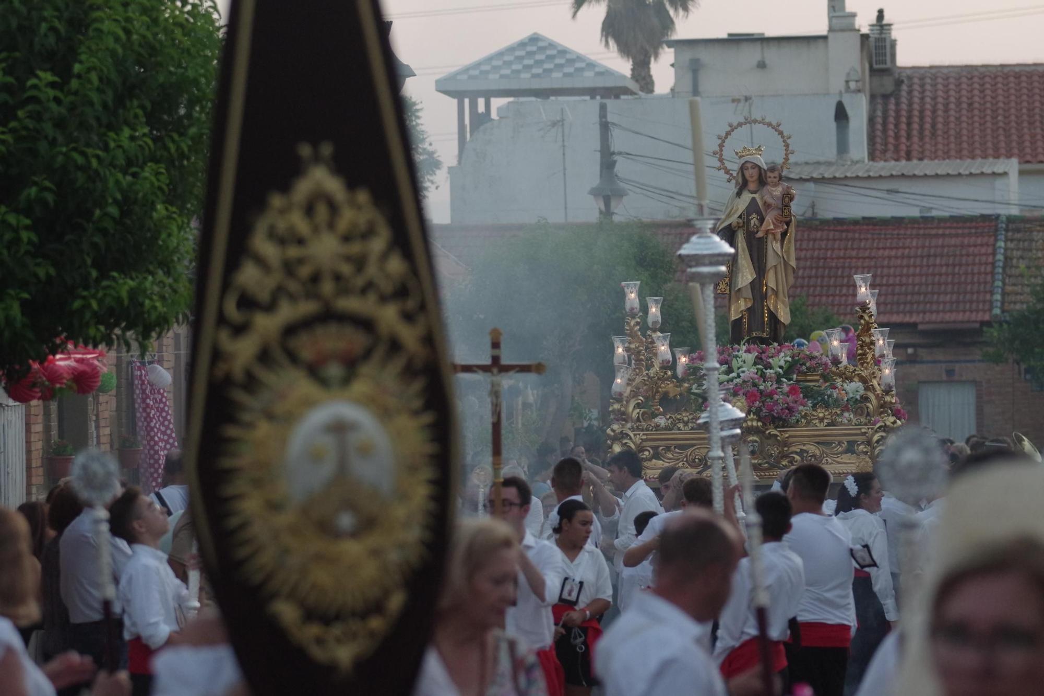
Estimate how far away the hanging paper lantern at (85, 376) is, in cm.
2307.4
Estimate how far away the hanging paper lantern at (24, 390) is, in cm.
2001.5
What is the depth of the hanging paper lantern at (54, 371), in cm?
2107.6
